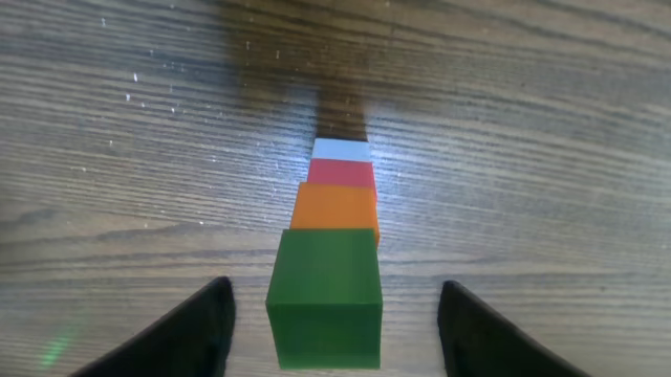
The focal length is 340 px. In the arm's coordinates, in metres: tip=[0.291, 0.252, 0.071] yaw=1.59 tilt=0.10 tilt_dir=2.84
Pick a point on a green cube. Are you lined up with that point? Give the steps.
Green cube: at (325, 296)
Spot straight below the gripper: (337, 293)
Gap right in the picture ≈ -0.002 m
Gap up in the picture ≈ 0.016 m
Picture right, in the arm's axes = (cos(yaw), sin(yaw)) = (cos(1.59), sin(1.59)) = (-0.019, 1.000)
Picture up, in the arm's axes = (-sin(yaw), cos(yaw)) = (-1.000, -0.019)
Move = gap right × picture right + gap up × picture up = -0.002 × (-0.019, 1.000) + 0.016 × (-1.000, -0.019) = (-0.016, -0.002) m
New position = tip + move = (0.291, 0.252) + (-0.016, -0.002) = (0.275, 0.250) m
Distance to move = √((-0.016)² + (-0.002)²) = 0.016 m
Lined up (within 0.02 m)? 0.016 < 0.02, so yes
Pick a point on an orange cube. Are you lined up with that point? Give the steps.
Orange cube: at (336, 207)
Spot straight below the gripper: (337, 293)
Gap right in the picture ≈ -0.001 m
Gap up in the picture ≈ 0.017 m
Picture right, in the arm's axes = (cos(yaw), sin(yaw)) = (cos(1.59), sin(1.59)) = (-0.019, 1.000)
Picture up, in the arm's axes = (-sin(yaw), cos(yaw)) = (-1.000, -0.019)
Move = gap right × picture right + gap up × picture up = -0.001 × (-0.019, 1.000) + 0.017 × (-1.000, -0.019) = (-0.017, -0.001) m
New position = tip + move = (0.291, 0.252) + (-0.017, -0.001) = (0.274, 0.251) m
Distance to move = √((-0.017)² + (-0.001)²) = 0.017 m
Lined up (within 0.02 m)? 0.017 < 0.02, so yes
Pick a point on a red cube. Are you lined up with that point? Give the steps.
Red cube: at (340, 174)
Spot straight below the gripper: (337, 293)
Gap right in the picture ≈ 0.000 m
Gap up in the picture ≈ 0.016 m
Picture right, in the arm's axes = (cos(yaw), sin(yaw)) = (cos(1.59), sin(1.59)) = (-0.019, 1.000)
Picture up, in the arm's axes = (-sin(yaw), cos(yaw)) = (-1.000, -0.019)
Move = gap right × picture right + gap up × picture up = 0.000 × (-0.019, 1.000) + 0.016 × (-1.000, -0.019) = (-0.016, 0.000) m
New position = tip + move = (0.291, 0.252) + (-0.016, 0.000) = (0.275, 0.252) m
Distance to move = √((-0.016)² + 0.000²) = 0.016 m
Lined up (within 0.02 m)? 0.016 < 0.02, so yes
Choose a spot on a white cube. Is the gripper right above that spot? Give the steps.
White cube: at (342, 150)
Spot straight below the gripper: (337, 293)
Gap right in the picture ≈ 0.000 m
Gap up in the picture ≈ 0.014 m
Picture right, in the arm's axes = (cos(yaw), sin(yaw)) = (cos(1.59), sin(1.59)) = (-0.019, 1.000)
Picture up, in the arm's axes = (-sin(yaw), cos(yaw)) = (-1.000, -0.019)
Move = gap right × picture right + gap up × picture up = 0.000 × (-0.019, 1.000) + 0.014 × (-1.000, -0.019) = (-0.014, 0.000) m
New position = tip + move = (0.291, 0.252) + (-0.014, 0.000) = (0.277, 0.252) m
Distance to move = √((-0.014)² + 0.000²) = 0.014 m
Lined up (within 0.02 m)? 0.014 < 0.02, so yes
